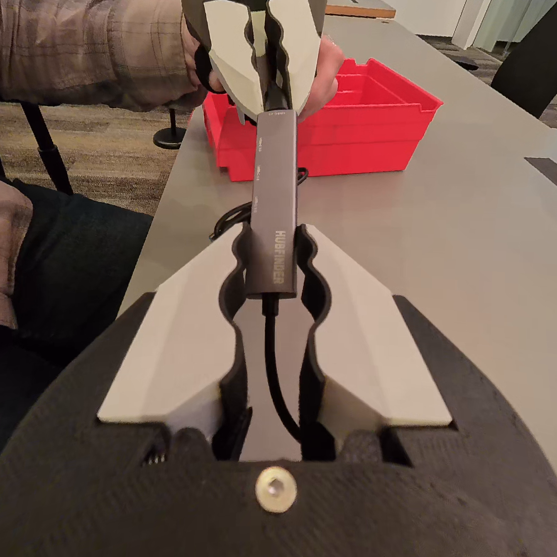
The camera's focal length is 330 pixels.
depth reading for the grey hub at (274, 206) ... 5.8 inches.
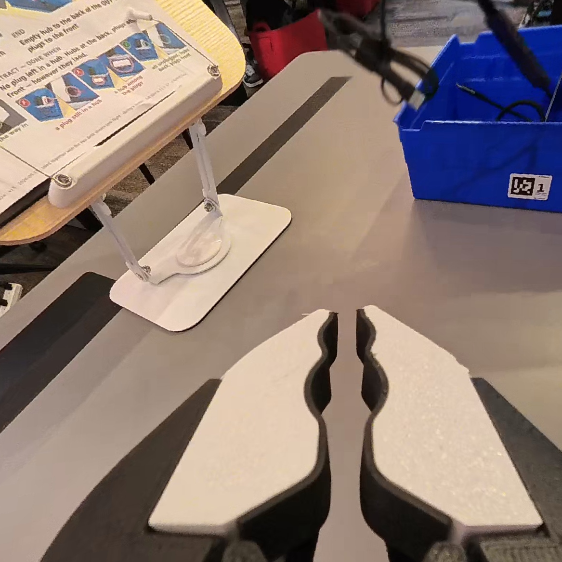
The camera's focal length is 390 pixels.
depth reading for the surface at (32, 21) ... 16.7 inches.
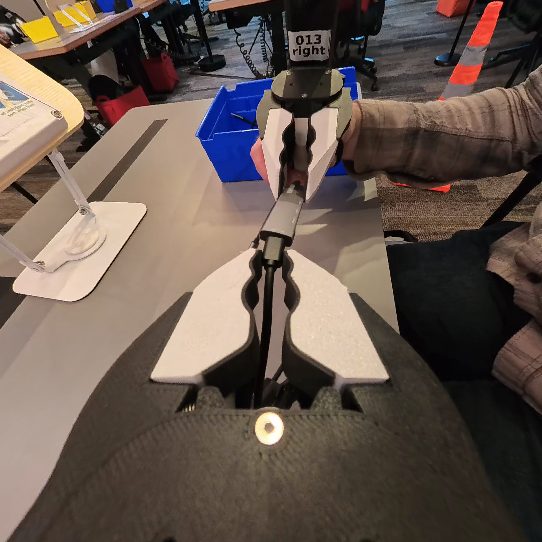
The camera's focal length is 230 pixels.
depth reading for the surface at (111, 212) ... 18.5 inches.
